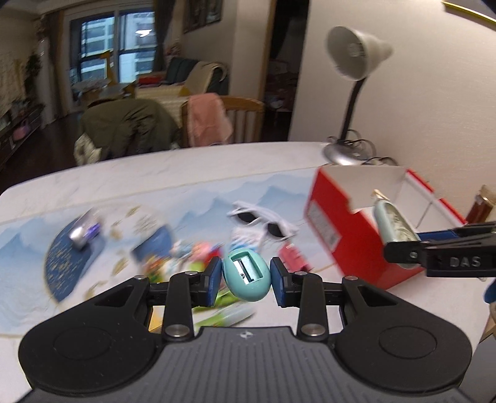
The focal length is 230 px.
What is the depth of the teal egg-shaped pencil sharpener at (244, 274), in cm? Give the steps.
Physical span ~ 2.7 cm
Edge pixels: (227, 284), (266, 264)
Span in pixels = sqrt((266 - 227)**2 + (284 - 264)**2) = 44 px
Depth = focal length * physical span / span in pixels = 230 * 2.7 / 44 = 14.1 cm
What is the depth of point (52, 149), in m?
2.290
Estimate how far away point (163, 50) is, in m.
3.714
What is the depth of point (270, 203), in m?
0.482
